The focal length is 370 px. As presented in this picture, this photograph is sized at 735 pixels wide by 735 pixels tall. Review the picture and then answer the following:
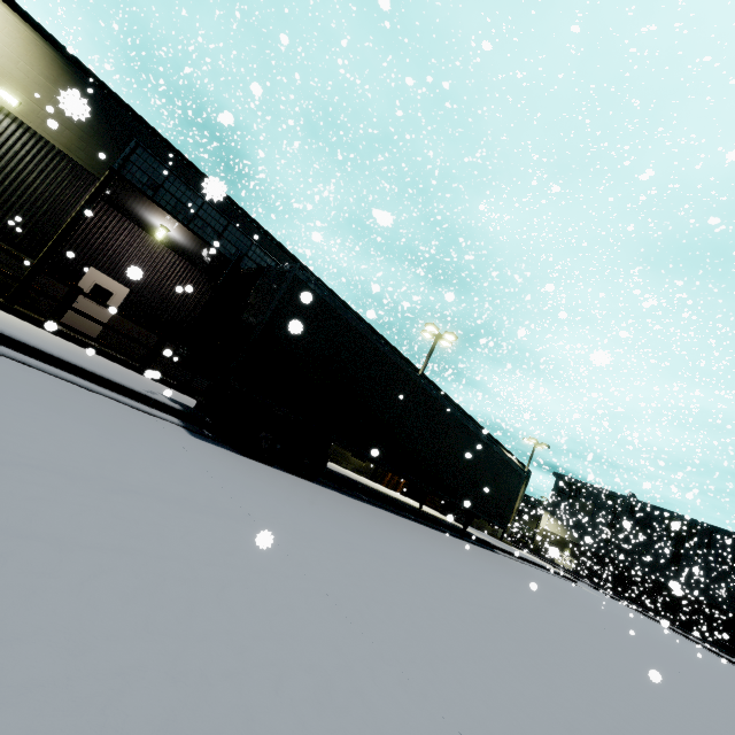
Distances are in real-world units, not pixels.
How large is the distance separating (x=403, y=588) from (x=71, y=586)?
3.07 meters

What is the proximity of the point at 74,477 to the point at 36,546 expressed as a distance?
1.00 metres

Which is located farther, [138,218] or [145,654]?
[138,218]

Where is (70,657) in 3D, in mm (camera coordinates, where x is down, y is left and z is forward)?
(916, 938, 1161)

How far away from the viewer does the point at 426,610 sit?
3406 millimetres

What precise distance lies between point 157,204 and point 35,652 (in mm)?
13978

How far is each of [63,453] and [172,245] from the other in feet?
49.0

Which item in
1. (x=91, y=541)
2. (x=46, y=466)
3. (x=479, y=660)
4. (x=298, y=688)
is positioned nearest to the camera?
(x=298, y=688)

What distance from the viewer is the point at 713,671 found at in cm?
1248

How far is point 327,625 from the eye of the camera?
2172 millimetres

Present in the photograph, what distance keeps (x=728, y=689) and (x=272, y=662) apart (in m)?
14.1

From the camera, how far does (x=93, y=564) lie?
5.43 feet

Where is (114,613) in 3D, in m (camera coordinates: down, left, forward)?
(0.95, 0.98, 1.42)

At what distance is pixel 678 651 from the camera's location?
1315 centimetres

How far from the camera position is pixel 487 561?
36.3ft

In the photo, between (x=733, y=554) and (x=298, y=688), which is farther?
(x=733, y=554)

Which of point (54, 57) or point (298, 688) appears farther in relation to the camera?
point (54, 57)

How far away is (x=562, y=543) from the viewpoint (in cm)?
6644

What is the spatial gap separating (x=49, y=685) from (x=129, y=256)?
57.5 ft

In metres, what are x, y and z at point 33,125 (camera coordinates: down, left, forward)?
(-7.50, 10.35, 11.40)

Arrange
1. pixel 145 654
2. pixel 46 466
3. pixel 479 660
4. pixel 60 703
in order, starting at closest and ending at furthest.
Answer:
pixel 60 703
pixel 145 654
pixel 46 466
pixel 479 660

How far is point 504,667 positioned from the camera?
2.98 metres

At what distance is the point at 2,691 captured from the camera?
0.97m
